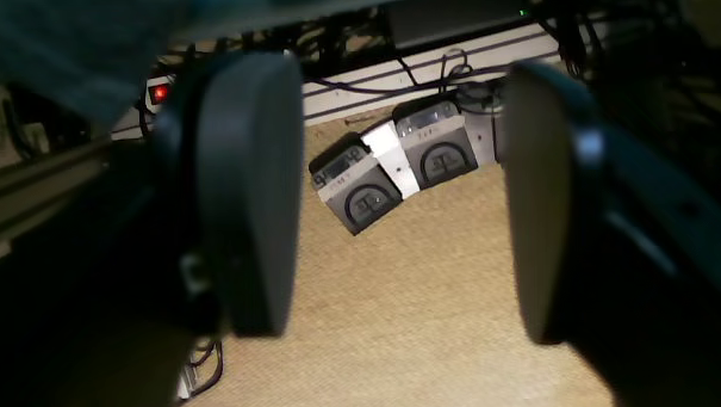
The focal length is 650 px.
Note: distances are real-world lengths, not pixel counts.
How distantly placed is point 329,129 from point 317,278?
22.9cm

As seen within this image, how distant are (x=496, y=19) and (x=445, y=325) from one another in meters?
0.47

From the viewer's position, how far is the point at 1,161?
0.90 meters

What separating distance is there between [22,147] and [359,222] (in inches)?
18.28

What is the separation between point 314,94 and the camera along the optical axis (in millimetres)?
878

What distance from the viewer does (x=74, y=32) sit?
21.5 cm

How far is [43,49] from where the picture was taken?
0.22m

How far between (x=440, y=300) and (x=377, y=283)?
3.94 inches

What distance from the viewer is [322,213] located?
97.9 centimetres

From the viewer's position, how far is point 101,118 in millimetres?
229

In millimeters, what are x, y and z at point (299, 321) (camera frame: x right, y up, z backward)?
(-90, -177, -1021)

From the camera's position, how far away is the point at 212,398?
1.05 meters

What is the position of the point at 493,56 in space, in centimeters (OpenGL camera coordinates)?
(18.0, 19.7, -85.5)

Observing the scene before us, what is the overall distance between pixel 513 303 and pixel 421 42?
0.43m

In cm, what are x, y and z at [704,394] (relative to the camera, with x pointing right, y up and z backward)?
(3.4, -1.9, -6.4)

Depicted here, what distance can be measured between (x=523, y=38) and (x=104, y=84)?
717 mm

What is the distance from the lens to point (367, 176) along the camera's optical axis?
0.93m

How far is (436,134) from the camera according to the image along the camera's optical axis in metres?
0.91
